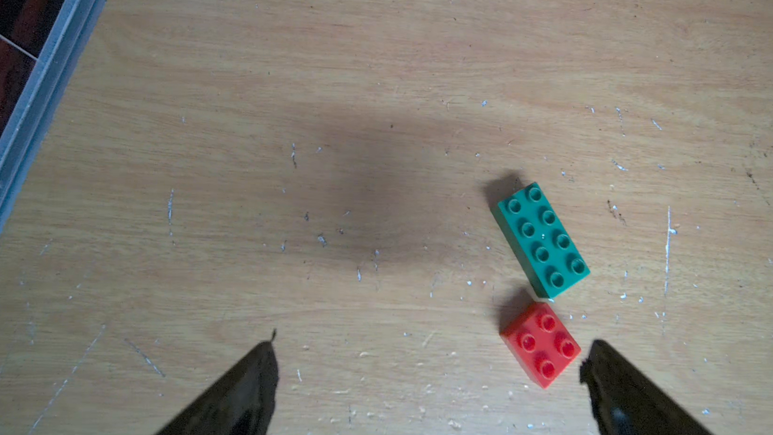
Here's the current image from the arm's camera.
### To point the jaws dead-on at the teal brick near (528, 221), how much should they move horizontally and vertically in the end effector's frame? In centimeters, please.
Move 7.0cm right and 3.1cm down.

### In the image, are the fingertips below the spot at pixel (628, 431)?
No.

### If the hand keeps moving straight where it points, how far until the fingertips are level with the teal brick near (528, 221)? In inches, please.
It's 4.4in.

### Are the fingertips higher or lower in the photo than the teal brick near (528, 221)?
The fingertips are lower in the photo.

